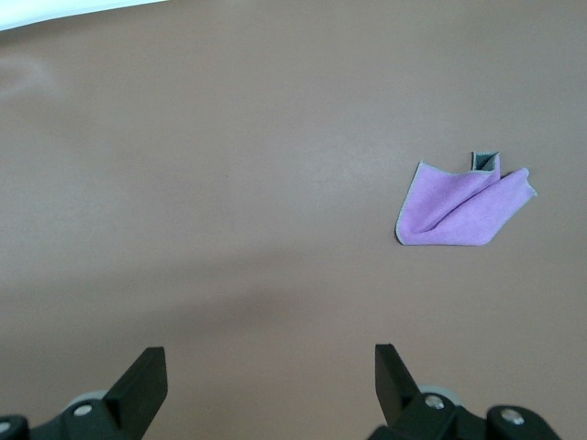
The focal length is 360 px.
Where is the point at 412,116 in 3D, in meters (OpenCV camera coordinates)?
(0.201, -0.180, 0.610)

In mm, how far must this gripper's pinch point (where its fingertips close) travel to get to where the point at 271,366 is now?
512

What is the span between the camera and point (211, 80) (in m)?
0.61

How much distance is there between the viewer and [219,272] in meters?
0.63

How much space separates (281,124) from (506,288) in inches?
19.26

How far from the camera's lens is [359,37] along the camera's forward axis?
0.60 m

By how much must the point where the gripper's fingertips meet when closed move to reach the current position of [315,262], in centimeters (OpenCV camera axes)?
(4.4, 1.3, 46.1)

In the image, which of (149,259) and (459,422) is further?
(149,259)

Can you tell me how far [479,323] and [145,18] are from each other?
31.15 inches

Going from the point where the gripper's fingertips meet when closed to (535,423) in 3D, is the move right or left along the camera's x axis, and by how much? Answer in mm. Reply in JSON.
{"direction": "right", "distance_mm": 74}

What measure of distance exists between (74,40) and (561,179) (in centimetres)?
88.2

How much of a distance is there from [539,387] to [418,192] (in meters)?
0.41

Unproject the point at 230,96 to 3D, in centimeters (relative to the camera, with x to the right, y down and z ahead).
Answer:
(-11.3, -21.7, 61.4)

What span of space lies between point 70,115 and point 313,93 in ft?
1.41

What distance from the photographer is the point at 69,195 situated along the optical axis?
628 mm

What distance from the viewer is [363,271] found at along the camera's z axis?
24.56 inches

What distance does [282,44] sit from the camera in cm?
60.8

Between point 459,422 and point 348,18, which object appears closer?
point 459,422

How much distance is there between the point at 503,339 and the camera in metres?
0.62

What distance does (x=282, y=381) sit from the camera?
2.082ft

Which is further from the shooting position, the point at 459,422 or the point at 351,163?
the point at 351,163

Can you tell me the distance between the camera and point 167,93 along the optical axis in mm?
616

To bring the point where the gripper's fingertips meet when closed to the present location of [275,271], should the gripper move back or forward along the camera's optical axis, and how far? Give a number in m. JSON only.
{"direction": "forward", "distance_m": 0.463}

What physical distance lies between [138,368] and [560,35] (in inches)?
30.75

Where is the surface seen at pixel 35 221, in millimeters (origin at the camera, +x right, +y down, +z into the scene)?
(-467, 0, 631)
